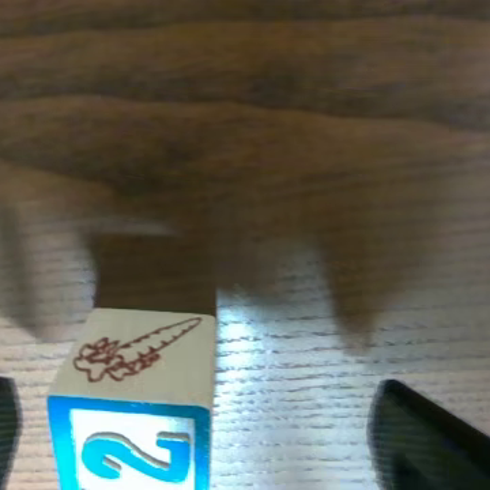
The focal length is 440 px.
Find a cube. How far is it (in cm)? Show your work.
Location: (131, 392)
Opposite edges: (48, 397), (211, 404)
Apparent size = √((211 - 48)² + (404 - 397)²) = 163 px
True size ≈ 2.9 cm
Distance from the camera = focal length · true size / apparent size = 440 · 2.9 / 163 = 7.8 cm
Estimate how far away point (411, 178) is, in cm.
8.8
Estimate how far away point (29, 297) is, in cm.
10.6
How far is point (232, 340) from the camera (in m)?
0.106
